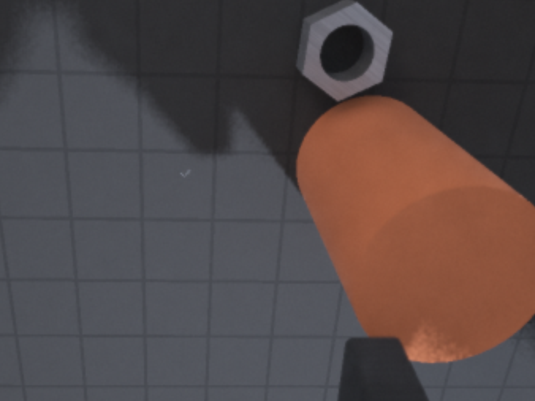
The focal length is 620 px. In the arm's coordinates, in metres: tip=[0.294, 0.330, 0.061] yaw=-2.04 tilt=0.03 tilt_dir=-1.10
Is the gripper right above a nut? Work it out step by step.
Nut: pixel (364, 64)
Going straight down, the gripper lands at: (135, 233)
Offset right in the picture: about 0.059 m
Offset up in the picture: about 0.048 m
Picture right, in the arm's axes = (cos(yaw), sin(yaw)) = (cos(-2.04), sin(-2.04)) = (-0.452, -0.892)
Picture up, in the arm's axes = (-sin(yaw), cos(yaw)) = (0.892, -0.452)
Move = offset right * picture right + offset up * picture up = 0.059 * (-0.452, -0.892) + 0.048 * (0.892, -0.452) = (0.016, -0.074) m
Goal = tip + move = (0.294, 0.330) + (0.016, -0.074) = (0.310, 0.256) m
Distance to move = sqrt(0.016^2 + (-0.074)^2) = 0.076 m
Lined up (within 0.02 m)? 0.076 >= 0.02, so no
